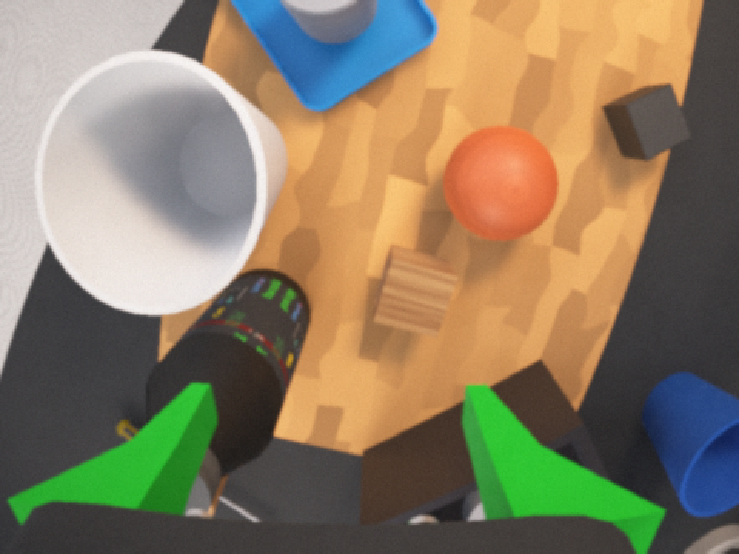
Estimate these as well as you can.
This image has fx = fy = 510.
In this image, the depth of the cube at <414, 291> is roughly 10 in.
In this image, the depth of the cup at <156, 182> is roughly 9 in.
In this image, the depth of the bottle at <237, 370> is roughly 7 in.
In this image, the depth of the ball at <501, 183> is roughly 8 in.
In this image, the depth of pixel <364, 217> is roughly 11 in.
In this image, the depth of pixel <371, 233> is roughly 11 in.
